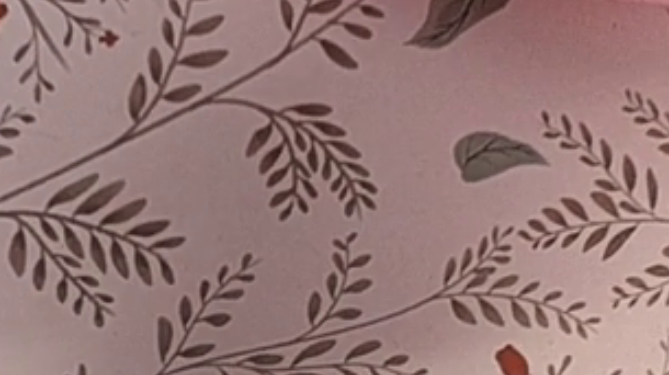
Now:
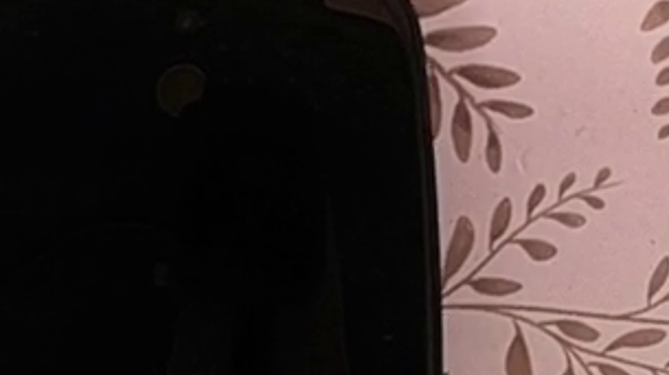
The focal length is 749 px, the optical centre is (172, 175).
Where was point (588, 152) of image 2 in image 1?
[232, 248]
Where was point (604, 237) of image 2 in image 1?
[262, 297]
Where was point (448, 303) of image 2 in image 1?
[169, 371]
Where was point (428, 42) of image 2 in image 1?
[106, 223]
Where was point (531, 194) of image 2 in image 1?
[200, 288]
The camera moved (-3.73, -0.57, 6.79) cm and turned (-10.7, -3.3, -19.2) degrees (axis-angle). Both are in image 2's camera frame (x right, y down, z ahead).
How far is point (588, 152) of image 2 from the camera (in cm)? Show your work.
Match in image 1: (232, 248)
Lens distortion: too large to triangulate
Depth by eye ≈ 9.4 cm
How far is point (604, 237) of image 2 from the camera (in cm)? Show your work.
Match in image 1: (262, 297)
Lens distortion: too large to triangulate
Depth by eye ≈ 9.3 cm
